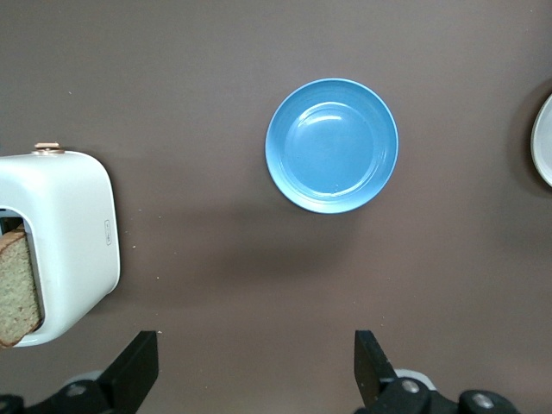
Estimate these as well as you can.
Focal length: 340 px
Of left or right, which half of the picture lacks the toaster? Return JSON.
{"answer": "right"}
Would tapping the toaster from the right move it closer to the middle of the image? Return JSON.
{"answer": "no"}
